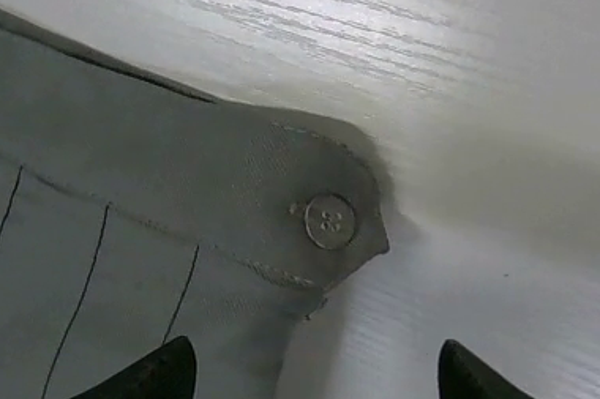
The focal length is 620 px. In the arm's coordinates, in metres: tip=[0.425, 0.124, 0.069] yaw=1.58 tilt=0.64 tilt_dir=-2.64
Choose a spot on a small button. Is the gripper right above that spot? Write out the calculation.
Small button: pixel (330, 218)
Where the gripper would land: (376, 285)
Gap right in the picture ≈ -0.011 m
Gap up in the picture ≈ 0.024 m
Picture right, in the arm's axes = (cos(yaw), sin(yaw)) = (cos(1.58), sin(1.58)) = (-0.009, 1.000)
Picture up, in the arm's axes = (-sin(yaw), cos(yaw)) = (-1.000, -0.009)
Move = gap right · picture right + gap up · picture up = -0.011 · (-0.009, 1.000) + 0.024 · (-1.000, -0.009) = (-0.024, -0.011) m
New position = tip + move = (0.425, 0.124) + (-0.024, -0.011) = (0.401, 0.113) m
Distance to move = √((-0.024)² + (-0.011)²) = 0.026 m
Lined up (within 0.02 m)? 0.026 ≥ 0.02, so no
